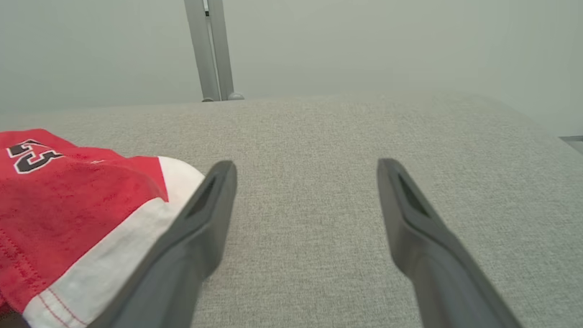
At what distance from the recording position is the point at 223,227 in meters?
0.092

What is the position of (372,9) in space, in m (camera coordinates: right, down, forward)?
(0.174, -0.331, 0.736)

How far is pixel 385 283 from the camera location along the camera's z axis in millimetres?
233

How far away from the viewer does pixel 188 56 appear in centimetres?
76.5

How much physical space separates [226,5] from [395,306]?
0.682 m

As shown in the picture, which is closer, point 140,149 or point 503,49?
point 140,149

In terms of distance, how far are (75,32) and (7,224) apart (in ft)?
2.291

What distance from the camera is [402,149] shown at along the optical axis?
14.23 inches

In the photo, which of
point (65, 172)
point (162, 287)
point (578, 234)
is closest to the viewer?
point (162, 287)

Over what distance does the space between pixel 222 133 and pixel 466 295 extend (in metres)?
0.349

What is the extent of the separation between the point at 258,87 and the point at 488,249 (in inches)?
26.00

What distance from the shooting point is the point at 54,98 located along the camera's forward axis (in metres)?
0.798

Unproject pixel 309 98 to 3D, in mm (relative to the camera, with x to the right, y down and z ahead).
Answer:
(25, -91, 489)

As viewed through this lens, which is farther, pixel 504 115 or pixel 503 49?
pixel 503 49

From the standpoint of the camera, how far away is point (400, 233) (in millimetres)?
84

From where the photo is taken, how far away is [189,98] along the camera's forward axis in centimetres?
82.2

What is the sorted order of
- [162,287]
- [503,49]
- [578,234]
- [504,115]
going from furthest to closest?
[503,49] → [504,115] → [578,234] → [162,287]

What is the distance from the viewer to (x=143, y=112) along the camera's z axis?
1.487ft

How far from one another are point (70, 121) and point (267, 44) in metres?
0.451

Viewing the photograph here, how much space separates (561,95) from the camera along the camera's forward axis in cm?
86.9

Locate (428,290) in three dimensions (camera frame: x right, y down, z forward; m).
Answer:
(0.028, 0.026, 0.073)

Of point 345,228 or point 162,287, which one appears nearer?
point 162,287

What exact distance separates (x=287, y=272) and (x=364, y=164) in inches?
5.56
